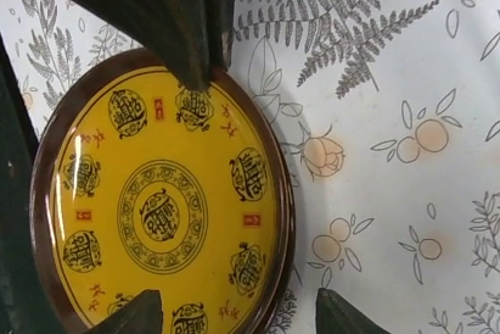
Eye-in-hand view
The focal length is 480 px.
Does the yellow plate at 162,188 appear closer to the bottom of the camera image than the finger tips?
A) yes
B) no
B)
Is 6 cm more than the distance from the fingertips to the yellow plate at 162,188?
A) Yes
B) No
B)
